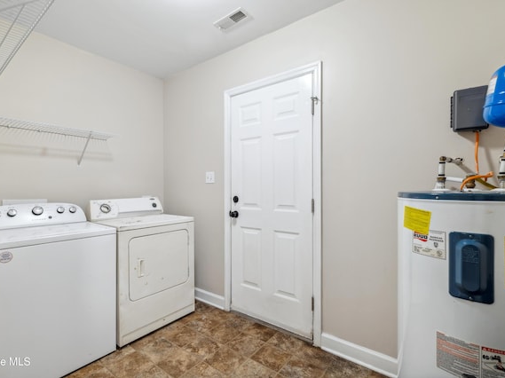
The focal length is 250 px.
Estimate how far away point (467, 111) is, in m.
1.263
